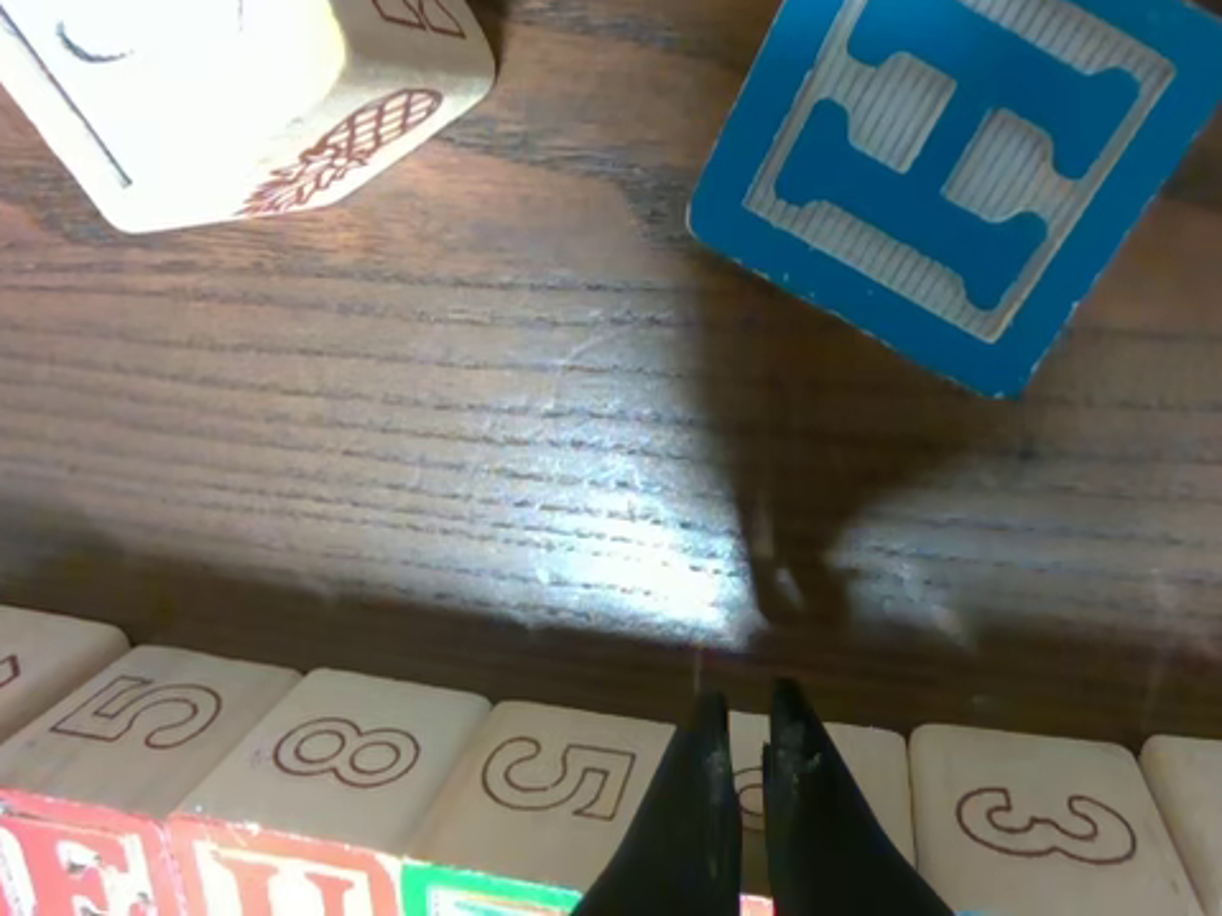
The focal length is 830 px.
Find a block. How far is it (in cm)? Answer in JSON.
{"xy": [1042, 835], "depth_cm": 9.5}
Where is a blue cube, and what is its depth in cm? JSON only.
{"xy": [963, 128], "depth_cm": 5.9}
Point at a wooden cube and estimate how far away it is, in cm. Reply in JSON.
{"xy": [225, 108], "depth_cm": 6.7}
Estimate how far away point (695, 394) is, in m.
0.102
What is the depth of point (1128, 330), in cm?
9.2
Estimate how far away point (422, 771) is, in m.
0.108
